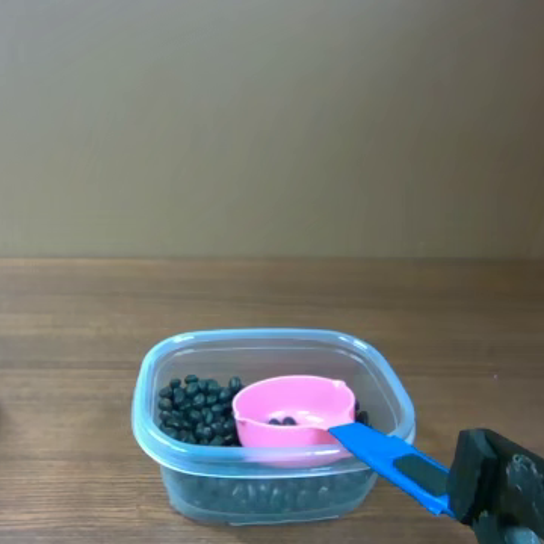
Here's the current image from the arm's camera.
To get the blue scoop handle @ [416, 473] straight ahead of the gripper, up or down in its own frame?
Down
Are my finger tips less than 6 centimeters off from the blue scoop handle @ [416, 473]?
No
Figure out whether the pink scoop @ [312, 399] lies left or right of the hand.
Right
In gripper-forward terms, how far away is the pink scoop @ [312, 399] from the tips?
18.9 centimeters
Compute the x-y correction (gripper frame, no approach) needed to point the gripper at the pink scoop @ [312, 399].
Right by 5.5 centimeters / down by 14.1 centimeters
